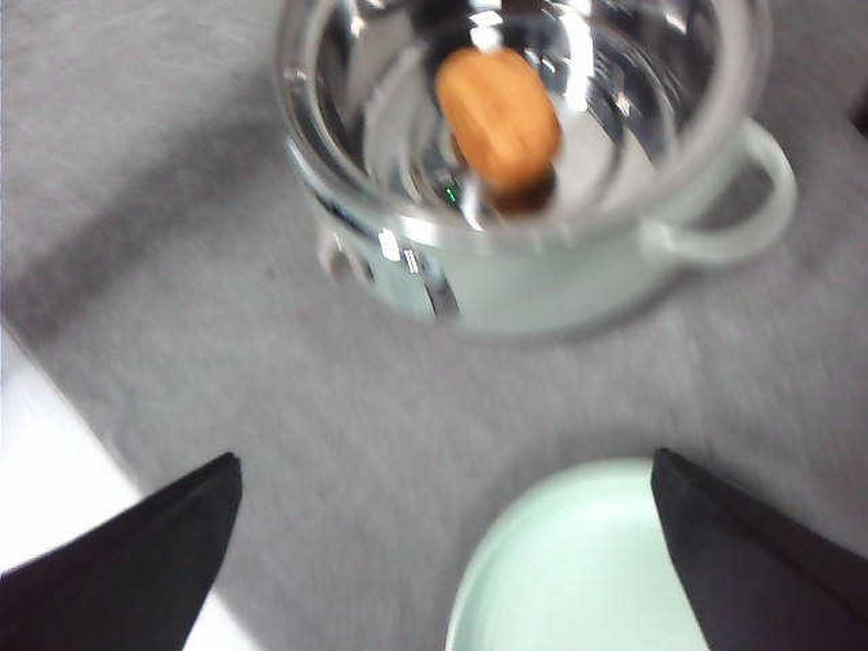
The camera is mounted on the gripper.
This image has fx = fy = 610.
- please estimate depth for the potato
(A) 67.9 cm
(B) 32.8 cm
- B
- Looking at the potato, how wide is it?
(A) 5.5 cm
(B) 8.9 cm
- A
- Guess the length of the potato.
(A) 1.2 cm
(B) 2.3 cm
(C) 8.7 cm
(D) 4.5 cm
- C
